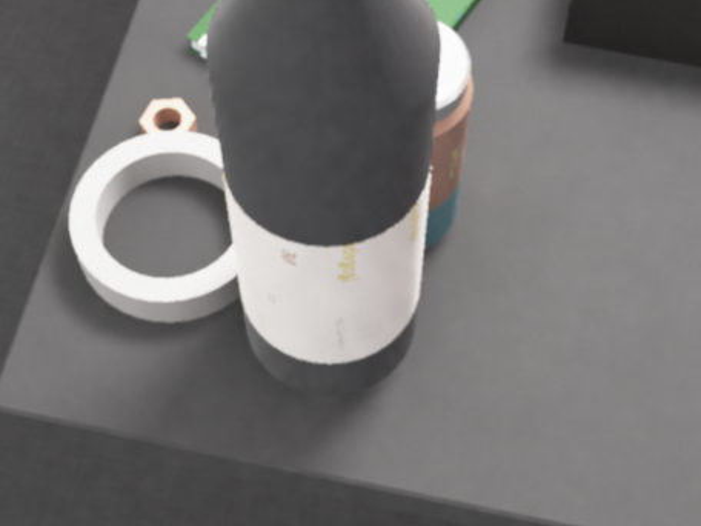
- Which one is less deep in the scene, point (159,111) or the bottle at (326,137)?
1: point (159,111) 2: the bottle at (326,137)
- 2
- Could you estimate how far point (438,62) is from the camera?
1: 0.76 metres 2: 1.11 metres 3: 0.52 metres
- 3
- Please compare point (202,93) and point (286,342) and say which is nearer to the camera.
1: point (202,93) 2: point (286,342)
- 2
